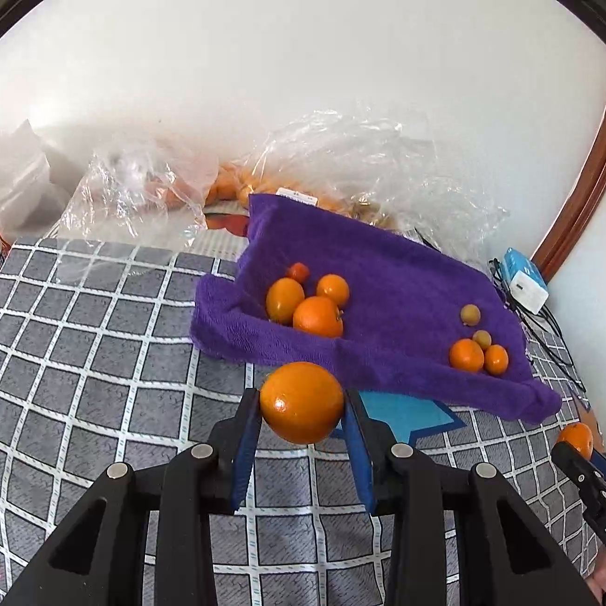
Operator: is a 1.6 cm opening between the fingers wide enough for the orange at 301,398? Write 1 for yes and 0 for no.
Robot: 0
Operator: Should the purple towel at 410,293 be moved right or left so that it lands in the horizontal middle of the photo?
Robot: left
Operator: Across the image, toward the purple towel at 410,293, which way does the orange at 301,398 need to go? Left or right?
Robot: right
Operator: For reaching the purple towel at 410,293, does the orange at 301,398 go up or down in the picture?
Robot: up
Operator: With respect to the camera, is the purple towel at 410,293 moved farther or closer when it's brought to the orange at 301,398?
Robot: closer
